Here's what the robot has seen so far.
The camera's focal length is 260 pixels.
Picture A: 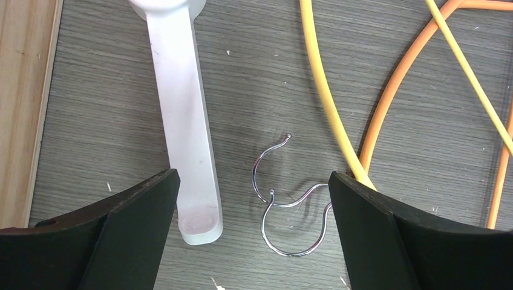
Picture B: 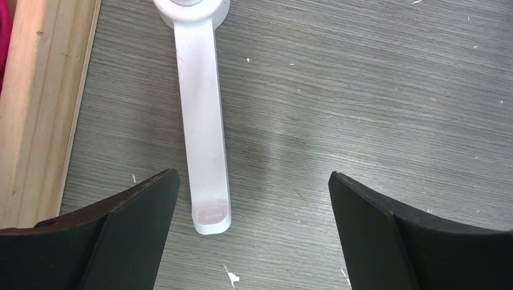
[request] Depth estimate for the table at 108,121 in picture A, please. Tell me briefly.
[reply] 19.6 centimeters, roughly.
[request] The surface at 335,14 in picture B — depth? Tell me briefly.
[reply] It's 21.7 centimeters away.
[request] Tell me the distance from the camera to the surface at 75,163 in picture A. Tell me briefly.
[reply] I'd estimate 19.7 centimeters.
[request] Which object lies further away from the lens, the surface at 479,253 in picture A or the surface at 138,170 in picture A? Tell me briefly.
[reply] The surface at 138,170 in picture A is further.
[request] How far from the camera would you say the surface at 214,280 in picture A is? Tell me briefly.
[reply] Approximately 20.7 centimeters.
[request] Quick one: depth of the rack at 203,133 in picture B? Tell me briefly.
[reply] Depth: 19.8 centimeters.
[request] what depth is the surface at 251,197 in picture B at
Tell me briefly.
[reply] 22.4 centimeters from the camera.
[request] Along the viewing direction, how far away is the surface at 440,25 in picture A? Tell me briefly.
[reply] Roughly 19.5 centimeters from the viewpoint.
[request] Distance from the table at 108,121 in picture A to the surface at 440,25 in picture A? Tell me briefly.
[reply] Just about 26.0 centimeters.
